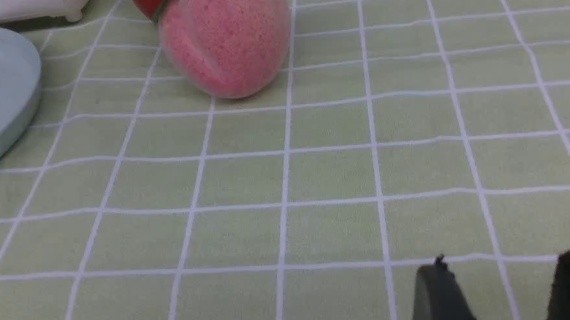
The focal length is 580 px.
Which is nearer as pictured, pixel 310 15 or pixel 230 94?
pixel 230 94

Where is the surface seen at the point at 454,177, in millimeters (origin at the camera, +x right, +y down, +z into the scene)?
(85, 9, 295)

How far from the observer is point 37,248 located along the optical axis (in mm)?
297

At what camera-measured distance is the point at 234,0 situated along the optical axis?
32.3 cm

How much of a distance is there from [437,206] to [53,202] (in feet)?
0.669

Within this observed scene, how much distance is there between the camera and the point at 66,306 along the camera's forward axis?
0.269 meters

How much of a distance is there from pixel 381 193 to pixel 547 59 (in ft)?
0.470

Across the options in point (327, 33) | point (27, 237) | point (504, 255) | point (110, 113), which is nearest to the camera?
point (504, 255)

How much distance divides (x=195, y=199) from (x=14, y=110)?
0.155 metres

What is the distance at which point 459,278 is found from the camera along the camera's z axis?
0.254m

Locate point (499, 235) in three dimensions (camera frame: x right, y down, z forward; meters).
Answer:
(0.097, 0.034, 0.267)

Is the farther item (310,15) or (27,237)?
(310,15)

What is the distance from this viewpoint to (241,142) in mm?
336

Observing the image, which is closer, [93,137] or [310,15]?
[93,137]

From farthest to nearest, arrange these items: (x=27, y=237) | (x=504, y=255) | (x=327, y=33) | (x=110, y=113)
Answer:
1. (x=327, y=33)
2. (x=110, y=113)
3. (x=27, y=237)
4. (x=504, y=255)

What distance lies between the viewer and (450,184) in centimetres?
29.2

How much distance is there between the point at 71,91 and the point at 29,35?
100 mm

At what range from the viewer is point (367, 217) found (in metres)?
0.284

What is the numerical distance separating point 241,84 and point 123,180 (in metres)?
0.086

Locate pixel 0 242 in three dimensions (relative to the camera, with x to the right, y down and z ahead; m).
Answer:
(-0.149, 0.043, 0.303)

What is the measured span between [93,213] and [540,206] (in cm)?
22.3

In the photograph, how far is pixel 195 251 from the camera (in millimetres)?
282

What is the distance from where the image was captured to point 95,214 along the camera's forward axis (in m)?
0.309
